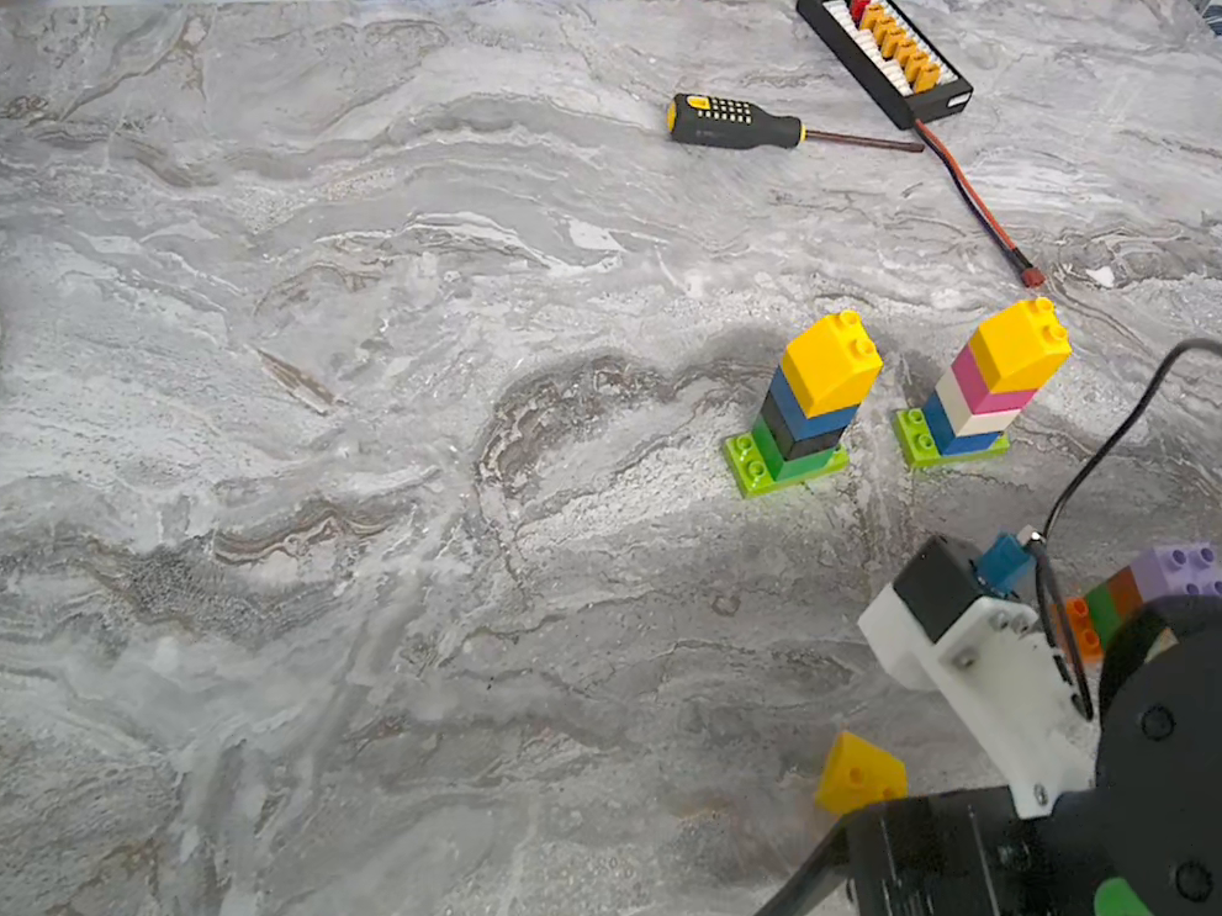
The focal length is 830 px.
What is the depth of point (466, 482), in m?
0.416
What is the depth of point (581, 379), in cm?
45.8
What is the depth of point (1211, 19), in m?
0.846
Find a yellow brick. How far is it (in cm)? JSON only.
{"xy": [834, 356], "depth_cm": 38.1}
